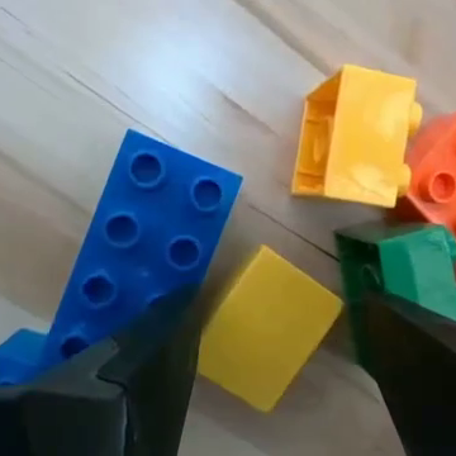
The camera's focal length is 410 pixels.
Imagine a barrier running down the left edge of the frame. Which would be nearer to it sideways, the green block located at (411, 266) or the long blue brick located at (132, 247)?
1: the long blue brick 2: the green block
1
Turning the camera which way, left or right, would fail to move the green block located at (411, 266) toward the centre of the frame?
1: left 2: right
1
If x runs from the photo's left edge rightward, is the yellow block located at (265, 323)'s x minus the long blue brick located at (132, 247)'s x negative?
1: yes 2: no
2
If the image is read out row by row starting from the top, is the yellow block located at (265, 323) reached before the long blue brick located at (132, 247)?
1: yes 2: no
2
